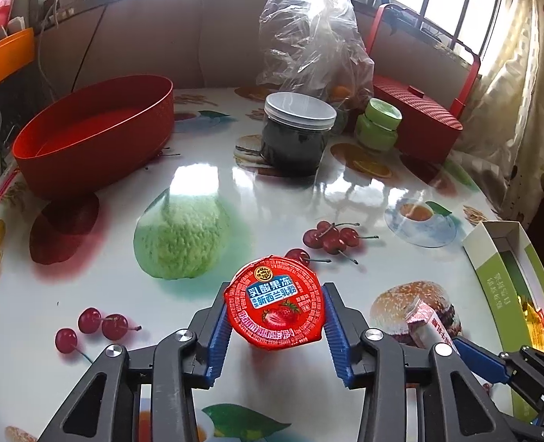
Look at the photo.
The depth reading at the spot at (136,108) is 11.2 inches.
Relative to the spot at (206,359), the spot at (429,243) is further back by 5.1 inches.
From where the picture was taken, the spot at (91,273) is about 5.3 inches away.
